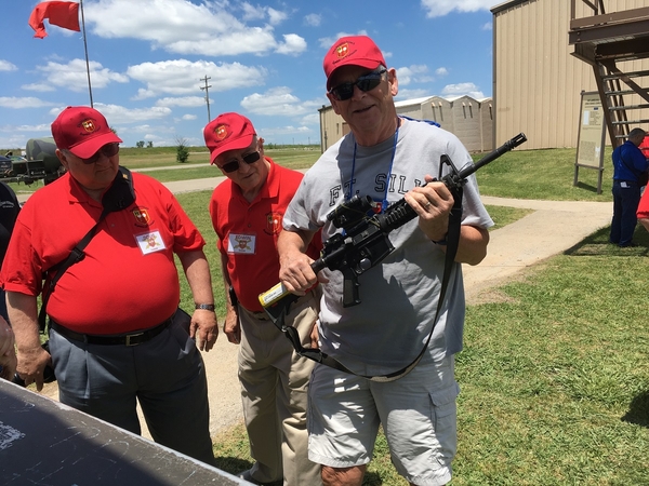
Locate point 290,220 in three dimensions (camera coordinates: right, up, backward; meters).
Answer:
(-0.16, 0.10, -2.39)

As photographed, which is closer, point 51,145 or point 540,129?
point 51,145

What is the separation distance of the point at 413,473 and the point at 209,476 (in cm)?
120

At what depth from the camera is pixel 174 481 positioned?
1161 millimetres

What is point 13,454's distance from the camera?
1.34 meters

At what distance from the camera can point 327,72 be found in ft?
6.95

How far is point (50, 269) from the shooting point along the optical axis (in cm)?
258

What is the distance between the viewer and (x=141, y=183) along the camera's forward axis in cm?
282

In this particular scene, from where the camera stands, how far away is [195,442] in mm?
2842

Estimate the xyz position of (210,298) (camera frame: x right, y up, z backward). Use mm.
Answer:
(-645, -315, -2959)

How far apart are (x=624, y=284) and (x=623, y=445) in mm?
3533

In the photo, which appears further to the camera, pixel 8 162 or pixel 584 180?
pixel 8 162

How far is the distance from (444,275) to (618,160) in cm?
755

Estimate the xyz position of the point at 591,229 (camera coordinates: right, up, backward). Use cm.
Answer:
(484, 25, -950)

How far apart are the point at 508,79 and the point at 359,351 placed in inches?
902

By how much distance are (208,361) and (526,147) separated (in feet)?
69.5

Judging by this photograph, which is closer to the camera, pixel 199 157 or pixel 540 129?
pixel 540 129

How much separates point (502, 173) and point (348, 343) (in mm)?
17420

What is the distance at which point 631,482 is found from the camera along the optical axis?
287 centimetres

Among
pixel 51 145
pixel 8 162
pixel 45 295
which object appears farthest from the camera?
pixel 8 162

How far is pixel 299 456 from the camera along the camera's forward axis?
2.84 metres

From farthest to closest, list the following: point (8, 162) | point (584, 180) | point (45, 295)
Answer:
point (8, 162) → point (584, 180) → point (45, 295)

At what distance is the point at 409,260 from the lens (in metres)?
2.07
